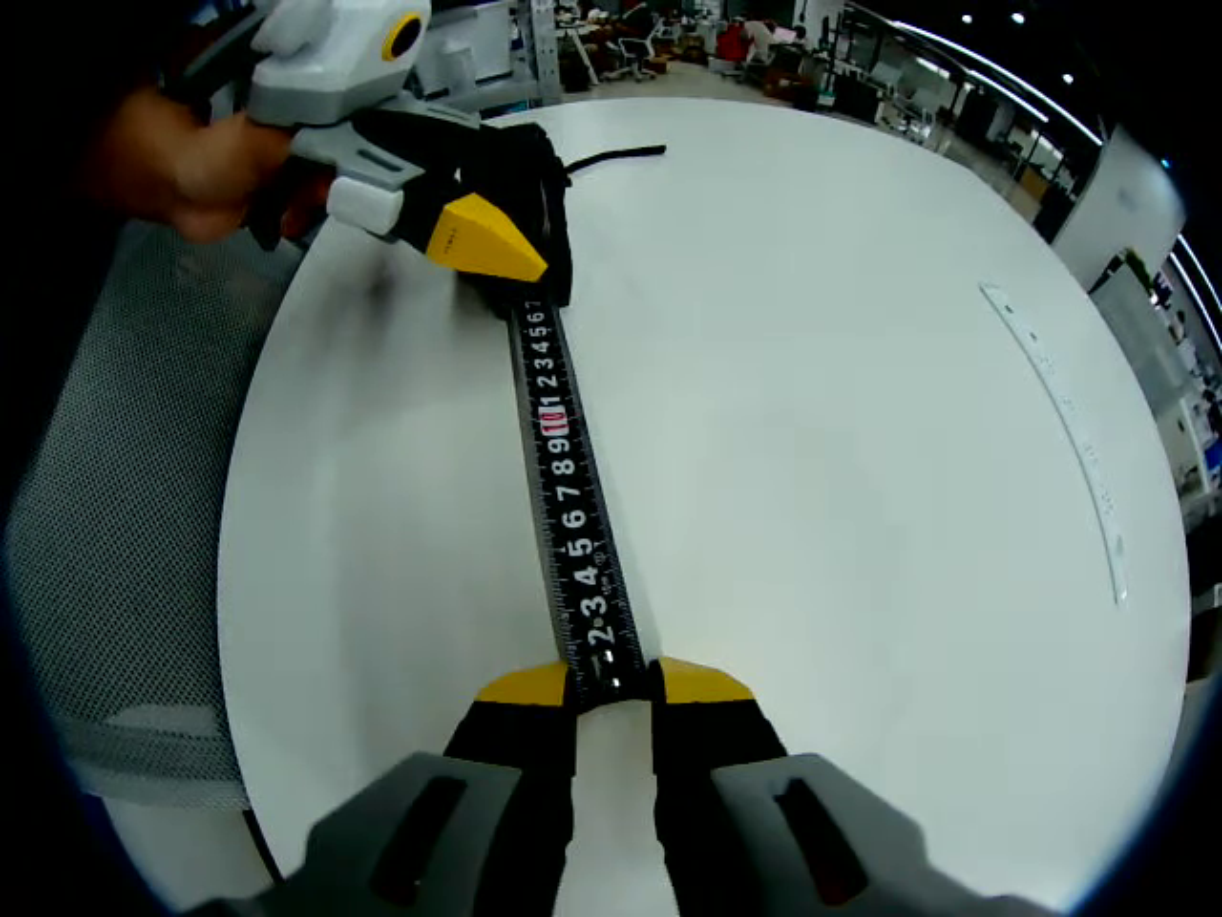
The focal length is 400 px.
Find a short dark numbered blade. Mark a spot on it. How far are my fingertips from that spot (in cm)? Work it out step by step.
Where the fingertips would meet: at (629, 657), depth ≈ 12.5 cm
Short dark numbered blade: at (587, 593), depth ≈ 11.7 cm
Ahead = object depth - fingertip depth = 11.7 - 12.5 = -0.8 cm
Right of the fingertips ≈ -1.3 cm
Down from the fingertips ≈ -2.6 cm
Distance = √(ahead² + right² + down²) = √((-0.8)² + (-1.3)² + (-2.6)²) = 3.0 cm
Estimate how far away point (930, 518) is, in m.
0.140
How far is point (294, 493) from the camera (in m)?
0.152
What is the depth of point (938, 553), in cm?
13.4
